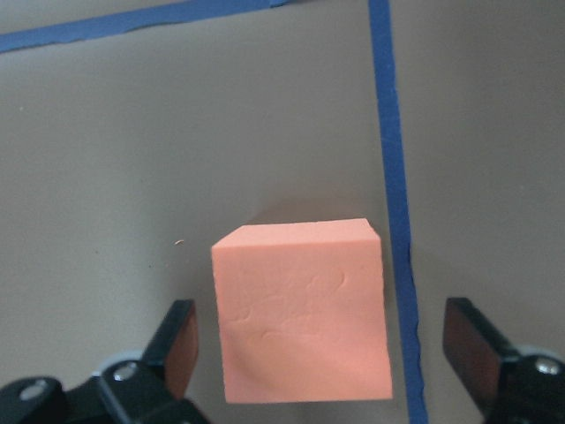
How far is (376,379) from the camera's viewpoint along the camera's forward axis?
14.9 cm

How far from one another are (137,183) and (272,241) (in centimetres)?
9.4

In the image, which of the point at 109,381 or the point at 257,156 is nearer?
the point at 109,381

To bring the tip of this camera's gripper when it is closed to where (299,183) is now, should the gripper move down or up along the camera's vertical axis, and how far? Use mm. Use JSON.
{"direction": "up", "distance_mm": 52}

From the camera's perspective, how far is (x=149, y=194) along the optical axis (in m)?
0.211

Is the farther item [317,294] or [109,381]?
[317,294]

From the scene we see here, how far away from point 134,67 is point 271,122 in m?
0.073

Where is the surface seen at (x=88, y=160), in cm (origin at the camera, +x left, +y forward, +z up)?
(10.3, 21.1, 2.6)

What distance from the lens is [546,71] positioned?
7.50 inches

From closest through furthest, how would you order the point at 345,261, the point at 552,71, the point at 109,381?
the point at 109,381
the point at 345,261
the point at 552,71

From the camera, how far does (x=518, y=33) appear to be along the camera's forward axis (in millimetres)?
190

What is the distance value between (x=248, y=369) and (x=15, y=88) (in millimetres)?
183

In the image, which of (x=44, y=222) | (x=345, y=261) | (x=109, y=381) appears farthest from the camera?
(x=44, y=222)

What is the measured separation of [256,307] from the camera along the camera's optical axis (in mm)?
149

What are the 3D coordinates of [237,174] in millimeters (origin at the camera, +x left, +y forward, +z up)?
(26, 206, 18)

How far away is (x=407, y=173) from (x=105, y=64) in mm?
158

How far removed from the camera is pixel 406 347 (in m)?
0.210

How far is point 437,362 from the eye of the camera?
0.210 meters

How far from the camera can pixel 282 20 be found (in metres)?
0.197

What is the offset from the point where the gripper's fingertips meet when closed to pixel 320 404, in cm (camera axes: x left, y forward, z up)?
(-0.5, 5.8, -6.3)

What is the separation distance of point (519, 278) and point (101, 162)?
0.217m

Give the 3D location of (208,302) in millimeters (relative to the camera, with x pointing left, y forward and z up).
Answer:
(42, 215, -48)

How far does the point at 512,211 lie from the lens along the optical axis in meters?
0.199

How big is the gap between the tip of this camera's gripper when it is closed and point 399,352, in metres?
0.076

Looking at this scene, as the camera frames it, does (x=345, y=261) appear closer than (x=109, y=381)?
No

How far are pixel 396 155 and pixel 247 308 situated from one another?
0.104 meters

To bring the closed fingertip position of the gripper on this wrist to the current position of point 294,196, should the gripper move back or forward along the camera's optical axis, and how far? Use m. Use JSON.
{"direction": "forward", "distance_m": 0.046}
